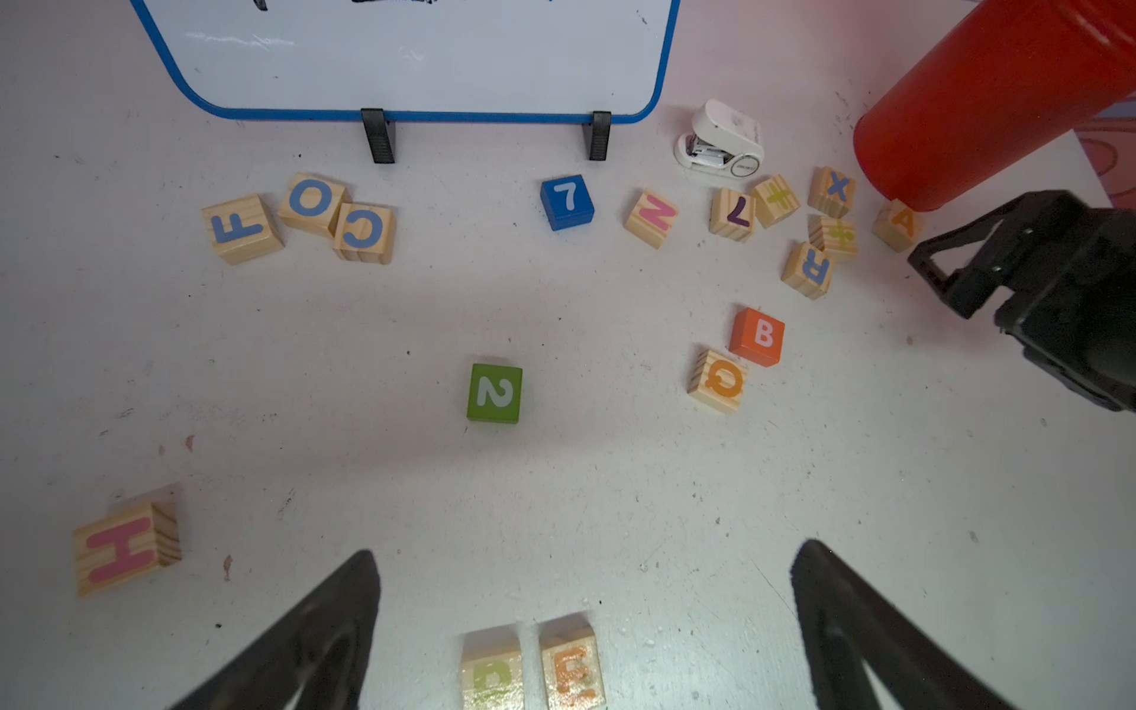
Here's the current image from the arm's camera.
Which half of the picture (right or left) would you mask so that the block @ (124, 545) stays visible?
Right.
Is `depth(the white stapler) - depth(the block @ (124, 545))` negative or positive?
Positive.
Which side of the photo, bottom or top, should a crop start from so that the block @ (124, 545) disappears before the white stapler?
Bottom.
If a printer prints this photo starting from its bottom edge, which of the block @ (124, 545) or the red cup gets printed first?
The block.
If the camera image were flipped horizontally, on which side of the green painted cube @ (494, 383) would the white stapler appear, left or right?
Left.
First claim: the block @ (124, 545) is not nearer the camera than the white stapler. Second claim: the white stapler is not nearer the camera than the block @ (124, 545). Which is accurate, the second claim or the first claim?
The second claim.
